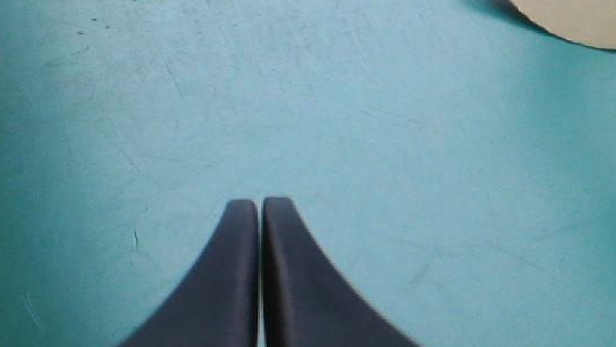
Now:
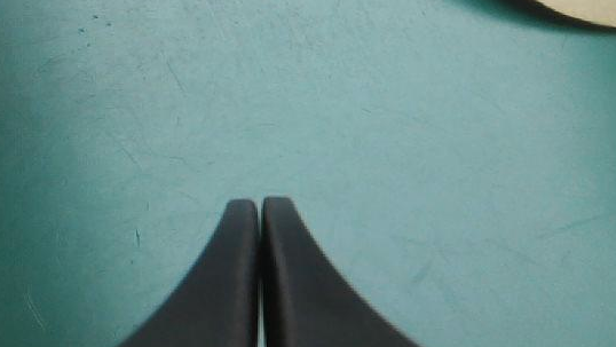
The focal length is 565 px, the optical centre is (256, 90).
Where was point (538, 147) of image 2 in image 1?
[536, 149]
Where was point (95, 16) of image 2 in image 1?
[94, 19]
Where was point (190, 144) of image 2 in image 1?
[189, 147]
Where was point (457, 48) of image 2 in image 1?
[455, 51]
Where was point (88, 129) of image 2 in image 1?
[87, 132]
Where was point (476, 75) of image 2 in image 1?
[474, 77]
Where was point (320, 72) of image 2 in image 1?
[318, 75]
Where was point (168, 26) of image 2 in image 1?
[167, 29]
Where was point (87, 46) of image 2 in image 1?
[86, 48]
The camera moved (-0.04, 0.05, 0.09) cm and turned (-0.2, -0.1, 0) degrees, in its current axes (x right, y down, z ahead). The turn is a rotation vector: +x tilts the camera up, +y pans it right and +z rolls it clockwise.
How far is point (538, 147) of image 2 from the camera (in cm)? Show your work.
Same point in image 1: (536, 149)
Lens distortion: small
Without the rotation = (536, 149) rotated by (0.2, 0.1, 0) degrees = (537, 147)
Parallax in x = 537 - 538 = -1 px, too small to triangulate
Depth by eye ~ 33.3 cm
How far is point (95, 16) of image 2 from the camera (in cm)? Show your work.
Same point in image 1: (94, 19)
Lens distortion: small
Without the rotation = (94, 19) rotated by (0.2, 0.1, 0) degrees = (95, 17)
Parallax in y = 17 - 16 = 1 px, too small to triangulate
Depth by eye ~ 36.4 cm
